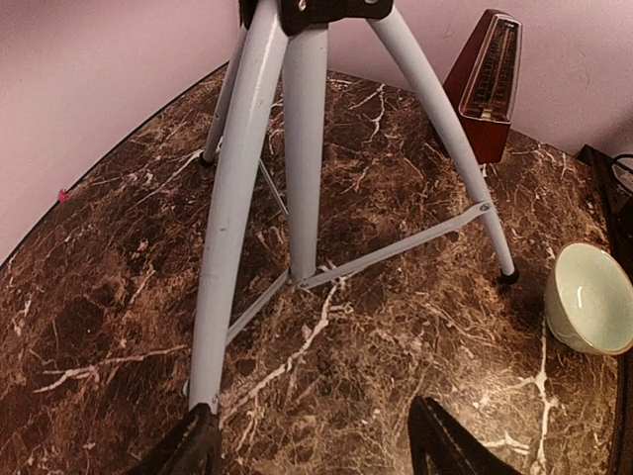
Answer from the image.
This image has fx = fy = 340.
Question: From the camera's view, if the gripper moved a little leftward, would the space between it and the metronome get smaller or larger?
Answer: larger

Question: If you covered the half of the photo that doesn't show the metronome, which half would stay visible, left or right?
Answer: right

